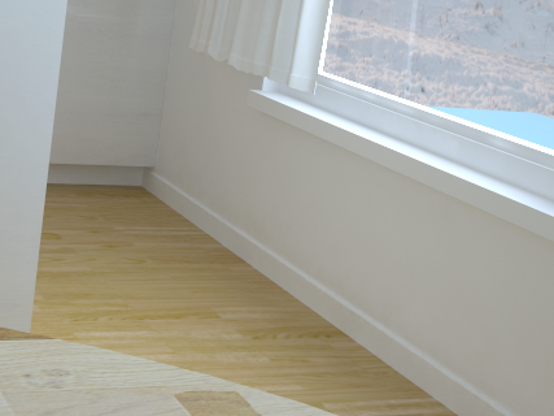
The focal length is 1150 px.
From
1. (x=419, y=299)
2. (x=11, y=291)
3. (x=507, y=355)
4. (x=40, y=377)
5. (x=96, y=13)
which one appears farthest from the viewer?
(x=96, y=13)

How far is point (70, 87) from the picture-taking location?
4.14 metres

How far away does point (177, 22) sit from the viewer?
13.9 ft

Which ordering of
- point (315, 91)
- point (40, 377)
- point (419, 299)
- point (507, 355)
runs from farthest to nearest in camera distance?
point (315, 91) > point (419, 299) > point (507, 355) > point (40, 377)

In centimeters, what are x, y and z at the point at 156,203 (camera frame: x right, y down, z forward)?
(-45, -2, 425)

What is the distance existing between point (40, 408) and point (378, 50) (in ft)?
8.53

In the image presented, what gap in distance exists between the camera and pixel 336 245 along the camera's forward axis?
326cm

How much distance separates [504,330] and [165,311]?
93 centimetres

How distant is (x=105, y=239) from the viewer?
370 cm

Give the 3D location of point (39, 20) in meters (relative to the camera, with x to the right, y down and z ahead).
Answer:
(-0.46, -0.36, 2.18)

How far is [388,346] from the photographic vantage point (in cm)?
303

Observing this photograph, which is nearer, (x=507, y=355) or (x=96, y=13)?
(x=507, y=355)

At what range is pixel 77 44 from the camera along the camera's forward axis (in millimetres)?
4102

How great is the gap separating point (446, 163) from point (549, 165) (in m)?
0.29

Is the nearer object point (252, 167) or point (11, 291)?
point (11, 291)

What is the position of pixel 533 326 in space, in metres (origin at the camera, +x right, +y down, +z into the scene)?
(0.54, 0.25, 2.58)

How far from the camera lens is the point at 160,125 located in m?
4.35

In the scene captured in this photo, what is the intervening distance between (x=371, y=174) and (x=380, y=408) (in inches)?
25.9

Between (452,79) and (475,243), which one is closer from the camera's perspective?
(475,243)

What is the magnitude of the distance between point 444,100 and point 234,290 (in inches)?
33.9

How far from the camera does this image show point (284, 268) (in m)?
3.50

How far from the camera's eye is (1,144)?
222cm

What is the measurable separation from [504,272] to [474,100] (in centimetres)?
47
